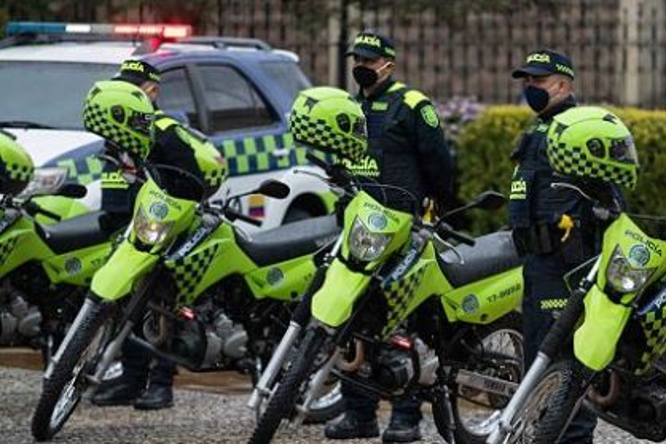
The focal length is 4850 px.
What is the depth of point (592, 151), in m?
16.875
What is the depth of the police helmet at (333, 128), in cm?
1928.1
